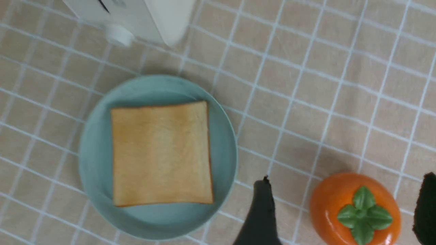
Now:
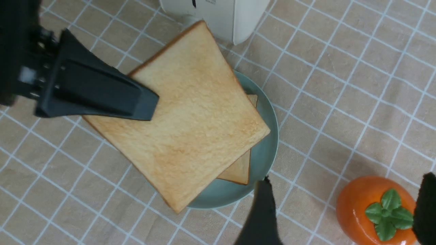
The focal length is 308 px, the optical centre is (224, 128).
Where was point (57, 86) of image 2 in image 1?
out of view
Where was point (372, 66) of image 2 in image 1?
[328, 44]
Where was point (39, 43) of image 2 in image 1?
moved
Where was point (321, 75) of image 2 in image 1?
[273, 64]
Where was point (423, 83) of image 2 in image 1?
[387, 53]
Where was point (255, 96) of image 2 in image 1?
[204, 102]
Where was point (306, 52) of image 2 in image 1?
[254, 41]
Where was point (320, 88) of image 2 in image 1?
[275, 80]
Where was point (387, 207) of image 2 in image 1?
[361, 207]
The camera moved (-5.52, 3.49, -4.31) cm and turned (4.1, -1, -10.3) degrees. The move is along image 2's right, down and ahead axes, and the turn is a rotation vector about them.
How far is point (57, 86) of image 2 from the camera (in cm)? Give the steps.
Same point in image 1: out of view, so can't triangulate
Depth ≈ 19.3 cm
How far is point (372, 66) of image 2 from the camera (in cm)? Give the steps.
Same point in image 1: (328, 44)
Lens distortion: small
With the camera's turn undone = (328, 44) rotated by (-4.1, 1, 10.3) degrees = (344, 87)
Parallax in x = 344 − 372 = -28 px
Pixels from centre = 344 − 224 = 120 px
Depth = (focal length × move right − pixels from centre × move ahead) ÷ parallax = (308 × (-5.52) − 120 × (-4.31)) ÷ (-28) = (-1700.16 − (-517.2)) ÷ (-28) = -1182.96 ÷ (-28) = 42.2 cm
